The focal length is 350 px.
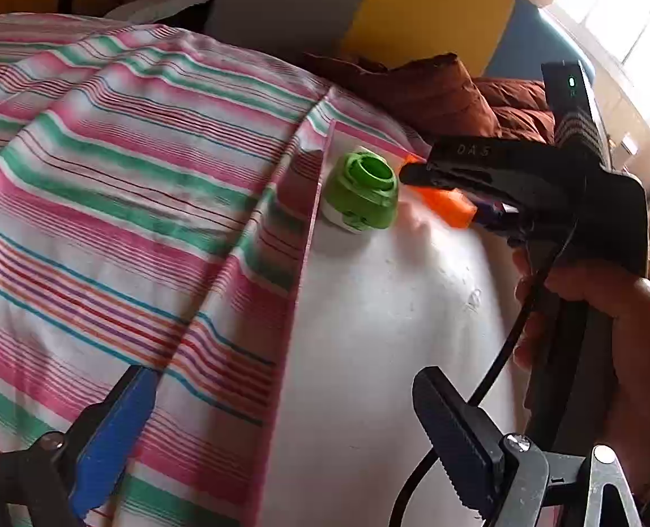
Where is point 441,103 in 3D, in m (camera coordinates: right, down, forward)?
(0.144, -0.191, 0.370)

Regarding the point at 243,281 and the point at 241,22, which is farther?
the point at 241,22

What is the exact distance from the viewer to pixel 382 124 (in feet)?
1.233

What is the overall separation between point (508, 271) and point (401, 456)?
0.197 m

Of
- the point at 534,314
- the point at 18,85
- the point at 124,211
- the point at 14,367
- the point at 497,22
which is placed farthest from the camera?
the point at 497,22

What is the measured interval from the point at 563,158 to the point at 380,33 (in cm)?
84.4

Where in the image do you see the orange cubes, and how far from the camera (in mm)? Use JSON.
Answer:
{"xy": [448, 207], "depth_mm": 263}

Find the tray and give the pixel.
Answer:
(286, 374)

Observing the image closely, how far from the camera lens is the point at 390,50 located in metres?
0.789

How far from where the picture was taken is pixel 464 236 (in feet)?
0.979

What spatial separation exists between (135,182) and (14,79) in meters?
0.228

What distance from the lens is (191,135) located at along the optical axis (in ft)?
0.810

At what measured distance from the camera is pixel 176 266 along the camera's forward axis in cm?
17.7

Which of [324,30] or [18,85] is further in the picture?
[324,30]

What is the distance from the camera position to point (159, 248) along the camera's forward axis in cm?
18.0

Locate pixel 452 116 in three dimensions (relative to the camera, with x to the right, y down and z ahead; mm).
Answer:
(160, -178, 378)

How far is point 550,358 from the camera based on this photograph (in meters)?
0.136

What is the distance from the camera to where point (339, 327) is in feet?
0.624

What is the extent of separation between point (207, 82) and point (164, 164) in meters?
0.143
